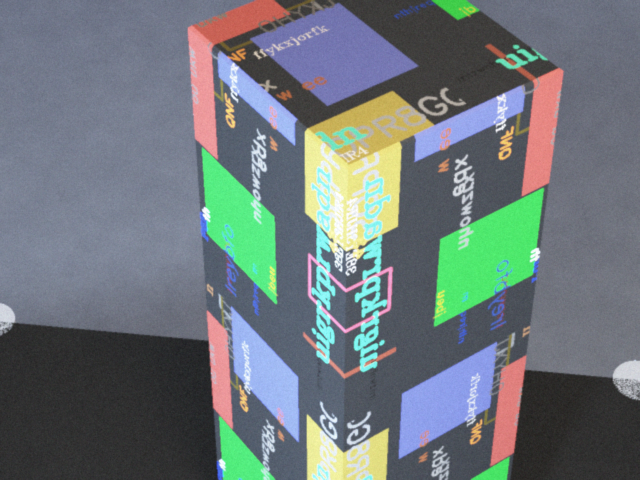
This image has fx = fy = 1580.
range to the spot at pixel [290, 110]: 0.38 m
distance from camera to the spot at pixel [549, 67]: 0.39 m
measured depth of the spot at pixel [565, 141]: 2.40 m
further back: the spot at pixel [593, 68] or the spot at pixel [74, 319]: The spot at pixel [593, 68]
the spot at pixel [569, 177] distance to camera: 2.34 m
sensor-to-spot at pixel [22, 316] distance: 2.13 m
